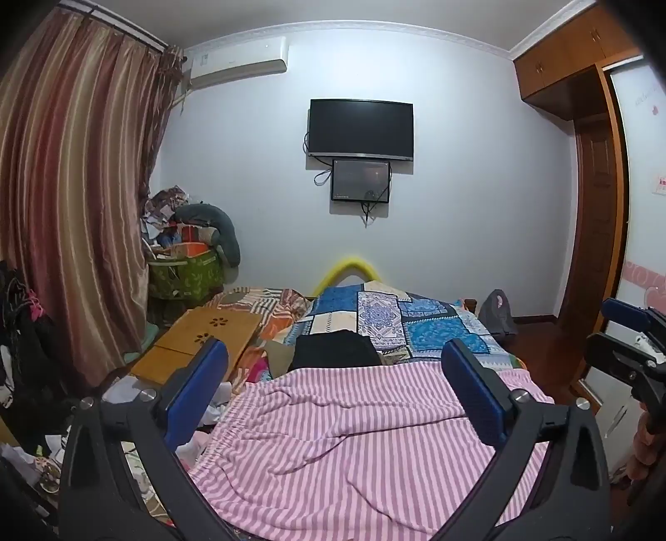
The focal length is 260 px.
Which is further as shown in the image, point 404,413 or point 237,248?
point 237,248

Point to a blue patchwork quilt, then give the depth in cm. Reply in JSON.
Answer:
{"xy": [420, 325], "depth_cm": 88.9}

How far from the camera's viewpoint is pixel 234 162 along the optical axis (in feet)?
5.80

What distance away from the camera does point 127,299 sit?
1.28m

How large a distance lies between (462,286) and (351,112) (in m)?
1.58

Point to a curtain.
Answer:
(70, 208)

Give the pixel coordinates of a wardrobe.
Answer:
(595, 208)

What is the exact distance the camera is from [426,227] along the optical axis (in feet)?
5.91

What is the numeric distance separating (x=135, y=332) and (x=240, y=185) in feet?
4.40

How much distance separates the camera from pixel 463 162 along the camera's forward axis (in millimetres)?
1650

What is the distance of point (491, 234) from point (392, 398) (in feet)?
5.96

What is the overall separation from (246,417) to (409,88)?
7.003 feet

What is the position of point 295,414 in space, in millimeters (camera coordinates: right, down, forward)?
(-75, 291, 448)

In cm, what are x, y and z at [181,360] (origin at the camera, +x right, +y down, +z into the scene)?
(-49.3, 29.8, 68.6)

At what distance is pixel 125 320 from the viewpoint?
123.7 cm

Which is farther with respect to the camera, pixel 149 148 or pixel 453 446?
pixel 149 148

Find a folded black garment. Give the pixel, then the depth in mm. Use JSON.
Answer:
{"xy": [333, 352], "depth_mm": 681}

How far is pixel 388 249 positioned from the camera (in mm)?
1861

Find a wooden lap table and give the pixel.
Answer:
(200, 341)

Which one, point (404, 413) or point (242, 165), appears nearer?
point (404, 413)

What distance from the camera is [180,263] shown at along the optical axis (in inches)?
57.93

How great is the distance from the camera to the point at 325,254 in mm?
1898
